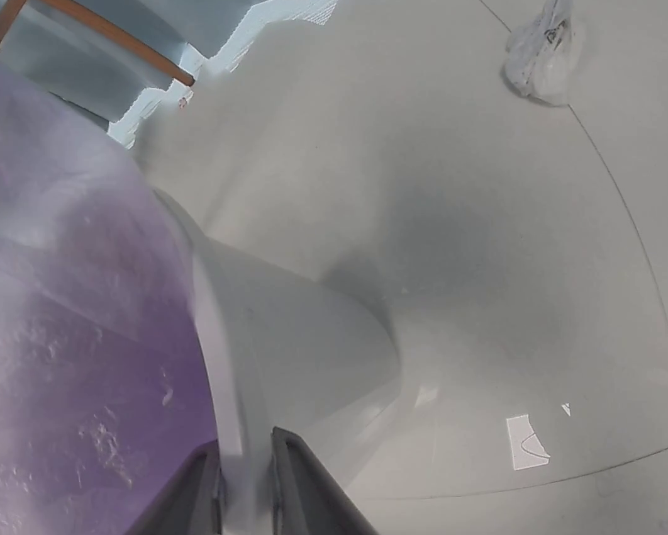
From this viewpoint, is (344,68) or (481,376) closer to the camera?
(481,376)

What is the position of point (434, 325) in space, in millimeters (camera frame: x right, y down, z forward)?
(100, 56, 322)

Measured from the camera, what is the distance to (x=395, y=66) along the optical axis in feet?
1.32

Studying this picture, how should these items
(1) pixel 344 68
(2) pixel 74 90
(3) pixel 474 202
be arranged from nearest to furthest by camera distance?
(3) pixel 474 202, (1) pixel 344 68, (2) pixel 74 90

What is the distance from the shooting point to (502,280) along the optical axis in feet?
1.00

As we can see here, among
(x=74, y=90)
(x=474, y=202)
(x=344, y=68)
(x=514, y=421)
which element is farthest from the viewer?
(x=74, y=90)

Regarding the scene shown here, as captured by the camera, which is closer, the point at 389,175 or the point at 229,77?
the point at 389,175

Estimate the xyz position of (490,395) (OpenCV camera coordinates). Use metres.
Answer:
(0.148, 0.114, 0.285)

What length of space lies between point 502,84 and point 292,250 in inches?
12.58

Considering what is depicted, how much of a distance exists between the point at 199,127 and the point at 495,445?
65.2 centimetres

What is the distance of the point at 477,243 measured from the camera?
1.057 feet

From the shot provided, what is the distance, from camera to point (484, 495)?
262mm

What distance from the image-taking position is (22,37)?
1.257 feet

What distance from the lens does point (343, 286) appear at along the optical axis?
14.70 inches

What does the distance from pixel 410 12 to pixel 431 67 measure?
0.12m

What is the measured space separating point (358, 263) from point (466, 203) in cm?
13.0

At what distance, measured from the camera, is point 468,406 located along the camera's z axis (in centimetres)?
29.1

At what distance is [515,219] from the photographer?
0.31 meters

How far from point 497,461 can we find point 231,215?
0.45 m

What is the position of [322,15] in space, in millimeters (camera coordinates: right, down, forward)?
(2, -429, 485)

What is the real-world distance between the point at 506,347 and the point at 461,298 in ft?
0.20

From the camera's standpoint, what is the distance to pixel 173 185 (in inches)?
21.63

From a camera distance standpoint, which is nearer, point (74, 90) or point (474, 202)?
point (474, 202)
